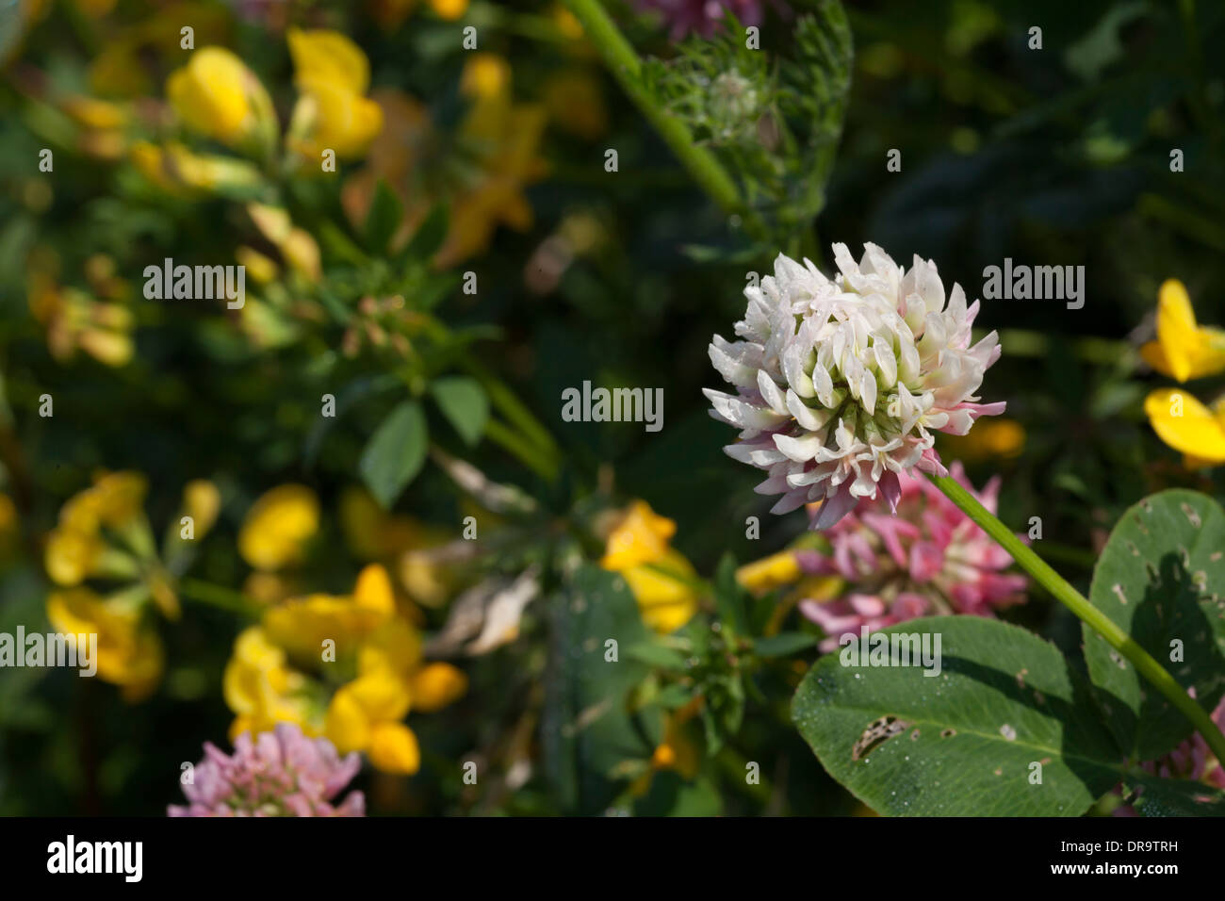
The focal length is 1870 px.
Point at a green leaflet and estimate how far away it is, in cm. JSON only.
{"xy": [963, 727], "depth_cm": 14.5}
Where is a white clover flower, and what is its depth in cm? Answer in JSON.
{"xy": [850, 379], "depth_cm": 12.9}
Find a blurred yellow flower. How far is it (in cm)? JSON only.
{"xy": [356, 655], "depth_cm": 18.2}
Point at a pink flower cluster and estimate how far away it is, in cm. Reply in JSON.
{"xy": [911, 561], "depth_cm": 15.7}
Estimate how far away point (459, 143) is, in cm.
21.2
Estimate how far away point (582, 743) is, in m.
0.169
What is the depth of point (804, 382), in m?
0.129
